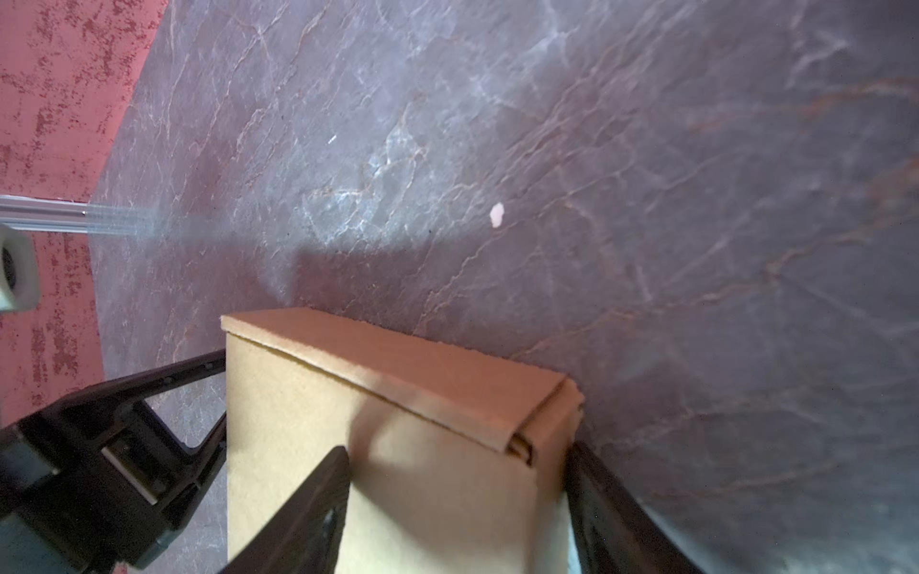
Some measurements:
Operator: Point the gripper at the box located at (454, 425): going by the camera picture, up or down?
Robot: up
